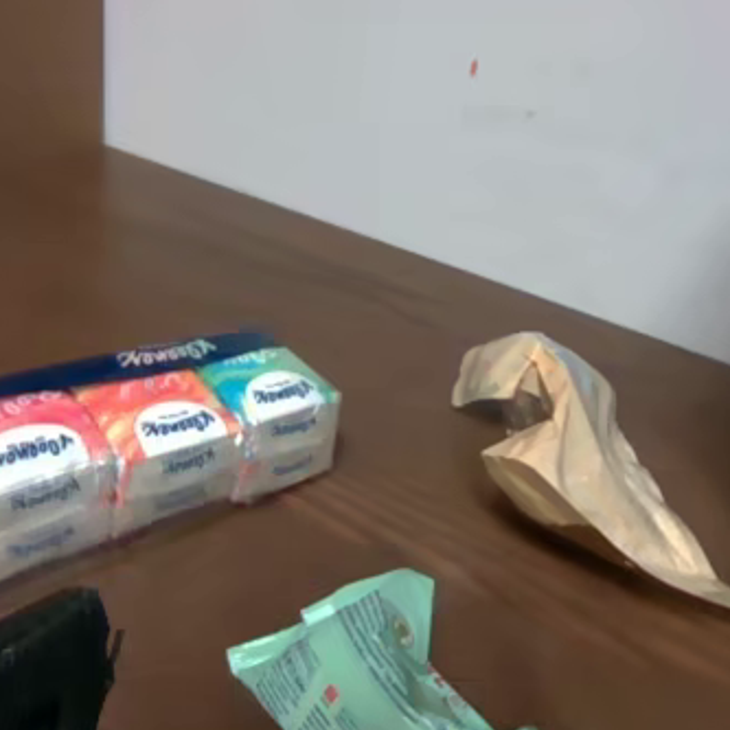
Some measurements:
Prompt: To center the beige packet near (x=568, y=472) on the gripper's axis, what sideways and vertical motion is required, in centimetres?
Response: To center the beige packet near (x=568, y=472) on the tool axis, the gripper moves 6 cm to the right and 12 cm down.

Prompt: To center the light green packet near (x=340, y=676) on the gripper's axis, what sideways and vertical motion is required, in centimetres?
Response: The gripper should go 4 cm to the left and 12 cm down.

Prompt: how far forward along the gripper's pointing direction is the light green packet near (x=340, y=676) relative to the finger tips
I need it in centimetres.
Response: Still 10 cm.

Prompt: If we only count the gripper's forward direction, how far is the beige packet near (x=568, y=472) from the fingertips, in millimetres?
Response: That'd be 217 mm.

